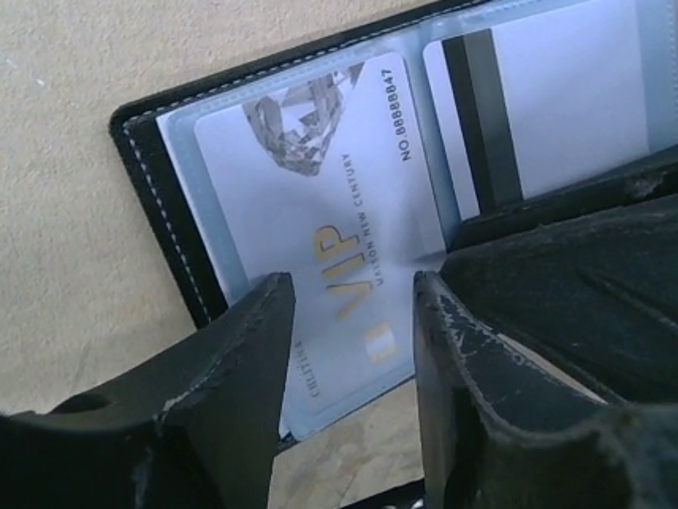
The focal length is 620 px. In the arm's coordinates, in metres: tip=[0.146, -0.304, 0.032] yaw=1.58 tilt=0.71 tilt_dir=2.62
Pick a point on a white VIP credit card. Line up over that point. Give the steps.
White VIP credit card: pixel (319, 175)
Where the gripper would land: (335, 269)
Error right in the picture ~ -0.005 m
Error up in the picture ~ 0.026 m
Picture right, in the arm's axes = (cos(yaw), sin(yaw)) = (cos(1.58), sin(1.58)) = (-0.009, 1.000)
Picture up, in the arm's axes = (-sin(yaw), cos(yaw)) = (-1.000, -0.009)
Move = error right * picture right + error up * picture up = -0.005 * (-0.009, 1.000) + 0.026 * (-1.000, -0.009) = (-0.026, -0.005) m
Goal = tip + move = (0.146, -0.304) + (-0.026, -0.005) = (0.120, -0.309) m
Length of the move = sqrt((-0.026)**2 + (-0.005)**2) = 0.026 m
Lined up to begin with (within 0.02 m)? 0.026 >= 0.02, so no
